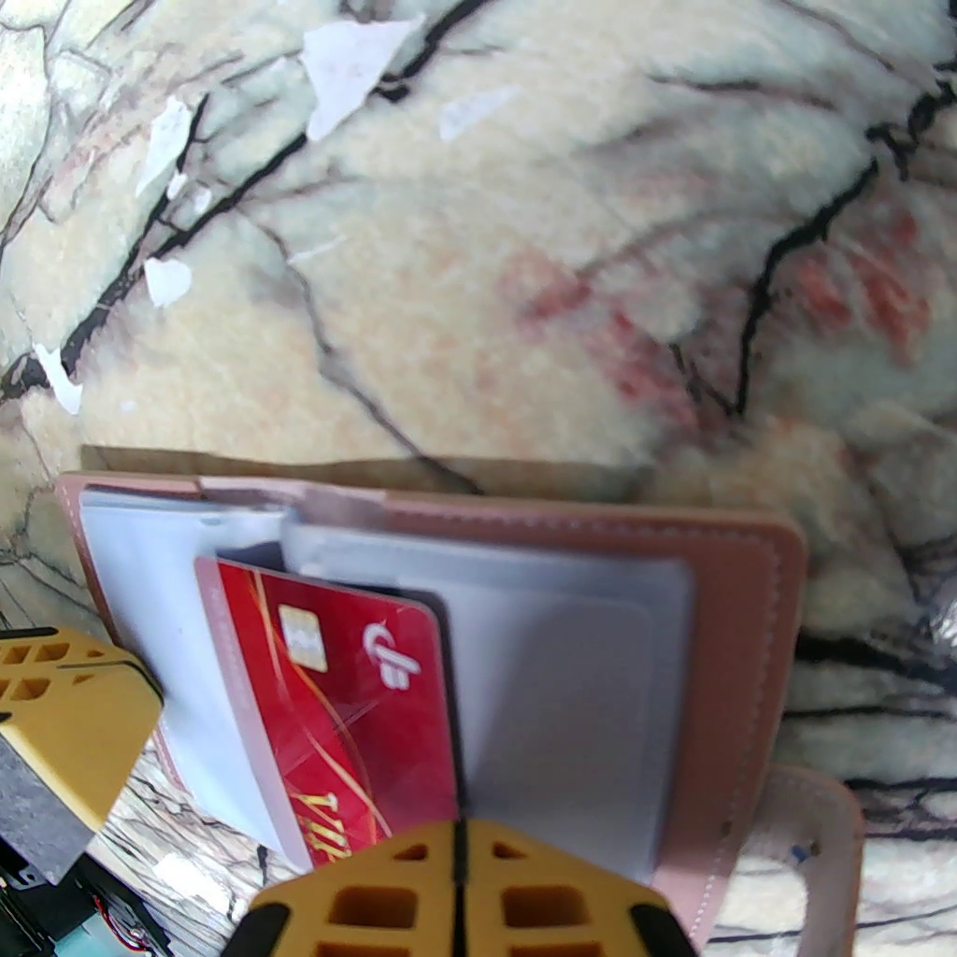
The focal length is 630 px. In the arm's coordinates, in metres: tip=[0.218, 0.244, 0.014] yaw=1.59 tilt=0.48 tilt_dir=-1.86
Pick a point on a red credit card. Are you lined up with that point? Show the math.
Red credit card: at (336, 692)
Where the gripper would land: (490, 779)
Gap right in the picture ≈ -0.028 m
Gap up in the picture ≈ 0.010 m
Picture right, in the arm's axes = (cos(yaw), sin(yaw)) = (cos(1.59), sin(1.59)) = (-0.019, 1.000)
Picture up, in the arm's axes = (-sin(yaw), cos(yaw)) = (-1.000, -0.019)
Move = gap right · picture right + gap up · picture up = -0.028 · (-0.019, 1.000) + 0.010 · (-1.000, -0.019) = (-0.009, -0.028) m
New position = tip + move = (0.218, 0.244) + (-0.009, -0.028) = (0.209, 0.216) m
Distance to move = √((-0.009)² + (-0.028)²) = 0.029 m
Lined up (within 0.02 m)? 0.029 ≥ 0.02, so no
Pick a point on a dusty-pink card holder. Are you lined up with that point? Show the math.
Dusty-pink card holder: at (738, 562)
Where the gripper would land: (490, 779)
Gap right in the picture ≈ 0.030 m
Gap up in the picture ≈ 0.043 m
Picture right, in the arm's axes = (cos(yaw), sin(yaw)) = (cos(1.59), sin(1.59)) = (-0.019, 1.000)
Picture up, in the arm's axes = (-sin(yaw), cos(yaw)) = (-1.000, -0.019)
Move = gap right · picture right + gap up · picture up = 0.030 · (-0.019, 1.000) + 0.043 · (-1.000, -0.019) = (-0.044, 0.029) m
New position = tip + move = (0.218, 0.244) + (-0.044, 0.029) = (0.174, 0.273) m
Distance to move = √((-0.044)² + 0.029²) = 0.053 m
Lined up (within 0.02 m)? 0.053 ≥ 0.02, so no
